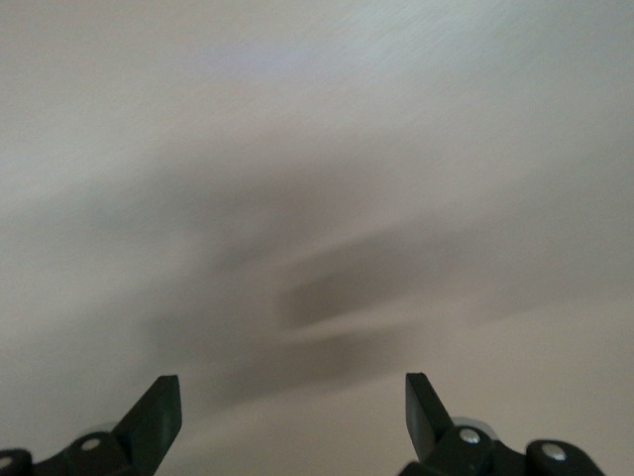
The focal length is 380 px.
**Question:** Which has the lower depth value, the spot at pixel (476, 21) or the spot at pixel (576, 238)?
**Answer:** the spot at pixel (476, 21)

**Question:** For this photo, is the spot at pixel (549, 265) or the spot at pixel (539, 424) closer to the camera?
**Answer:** the spot at pixel (549, 265)

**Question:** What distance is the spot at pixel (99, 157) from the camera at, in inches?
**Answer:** 6.9 in

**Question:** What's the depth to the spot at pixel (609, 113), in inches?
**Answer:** 6.5 in

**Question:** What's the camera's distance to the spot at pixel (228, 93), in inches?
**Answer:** 6.5 in

